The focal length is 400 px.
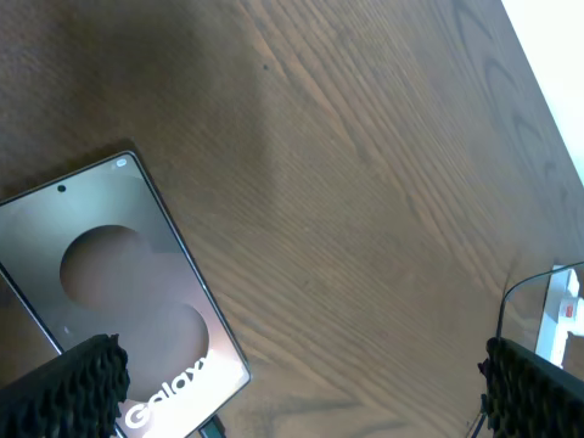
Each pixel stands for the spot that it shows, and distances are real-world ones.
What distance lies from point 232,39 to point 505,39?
435mm

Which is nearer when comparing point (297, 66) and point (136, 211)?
point (136, 211)

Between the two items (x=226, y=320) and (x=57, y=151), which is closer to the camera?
(x=57, y=151)

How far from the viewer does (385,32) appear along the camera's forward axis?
13.97 inches

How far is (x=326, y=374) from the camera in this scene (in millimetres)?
314

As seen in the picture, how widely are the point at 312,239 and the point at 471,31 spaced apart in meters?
0.345

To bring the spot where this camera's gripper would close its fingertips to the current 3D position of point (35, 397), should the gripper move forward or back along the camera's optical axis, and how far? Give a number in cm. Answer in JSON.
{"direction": "back", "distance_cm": 2.5}

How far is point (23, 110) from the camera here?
0.190 metres

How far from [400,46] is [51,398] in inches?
15.17

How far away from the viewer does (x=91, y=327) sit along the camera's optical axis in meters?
0.208

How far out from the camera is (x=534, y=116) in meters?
0.583

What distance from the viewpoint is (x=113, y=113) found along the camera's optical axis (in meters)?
0.215

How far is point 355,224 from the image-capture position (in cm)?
33.3

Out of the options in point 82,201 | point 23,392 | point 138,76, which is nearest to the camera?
point 23,392

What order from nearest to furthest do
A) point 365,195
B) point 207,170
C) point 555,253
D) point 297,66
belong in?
point 207,170 < point 297,66 < point 365,195 < point 555,253

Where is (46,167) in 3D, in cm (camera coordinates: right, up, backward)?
(-11.8, 2.5, -19.6)

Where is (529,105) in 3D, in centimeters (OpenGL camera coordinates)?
(35.7, 17.1, -57.2)

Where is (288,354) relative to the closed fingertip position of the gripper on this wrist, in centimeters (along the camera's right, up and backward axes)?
(-0.6, -6.5, -19.5)

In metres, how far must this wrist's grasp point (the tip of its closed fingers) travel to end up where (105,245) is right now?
0.153

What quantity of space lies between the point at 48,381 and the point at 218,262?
180 mm

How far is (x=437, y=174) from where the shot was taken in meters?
0.411

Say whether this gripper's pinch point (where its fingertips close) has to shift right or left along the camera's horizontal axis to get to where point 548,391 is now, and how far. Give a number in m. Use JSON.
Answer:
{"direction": "right", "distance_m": 0.046}

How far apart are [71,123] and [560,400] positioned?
0.732 feet

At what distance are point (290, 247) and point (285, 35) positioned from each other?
0.153 meters

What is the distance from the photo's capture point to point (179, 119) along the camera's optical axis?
0.777 ft

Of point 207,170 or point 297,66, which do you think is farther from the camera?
point 297,66

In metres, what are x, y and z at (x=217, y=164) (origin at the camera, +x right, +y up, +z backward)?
(-0.047, 0.034, -0.252)
